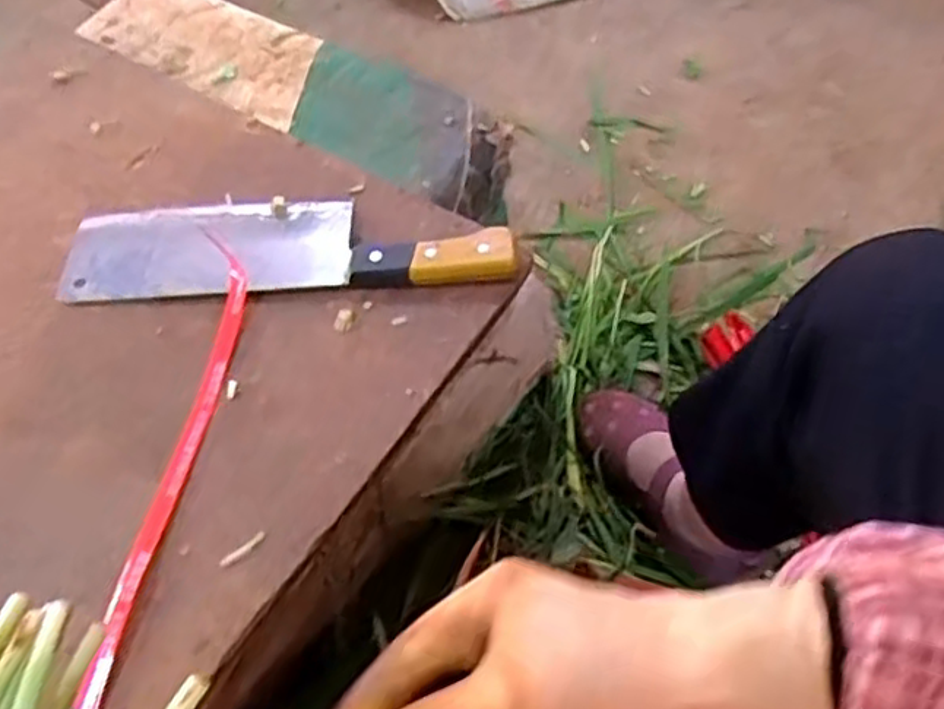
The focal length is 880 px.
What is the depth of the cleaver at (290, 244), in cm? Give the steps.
Opposite edges: (67, 259), (513, 236)
True size ≈ 27.2 cm
Size in the image = sqrt((513 - 67)^2 + (259 - 236)^2) = 447 px
Depth = focal length * true size / size in the image = 880 * 27.2 / 447 = 53.5 cm
